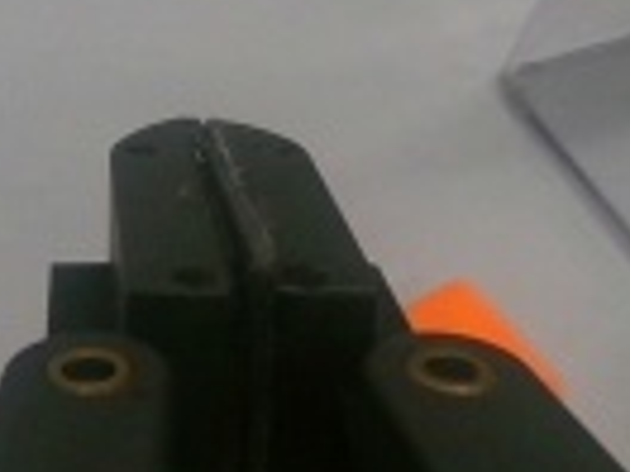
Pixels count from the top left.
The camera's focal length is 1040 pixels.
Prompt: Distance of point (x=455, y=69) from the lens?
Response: 21.6 cm.

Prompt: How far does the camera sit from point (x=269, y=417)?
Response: 8.4 cm.

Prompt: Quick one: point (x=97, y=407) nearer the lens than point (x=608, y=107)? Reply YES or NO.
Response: YES.

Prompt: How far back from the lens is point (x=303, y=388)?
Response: 8.4 cm.

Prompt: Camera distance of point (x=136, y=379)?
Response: 7.2 cm.

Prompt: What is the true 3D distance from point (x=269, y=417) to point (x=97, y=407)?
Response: 1.9 cm.

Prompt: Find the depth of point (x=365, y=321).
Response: 8.4 cm.

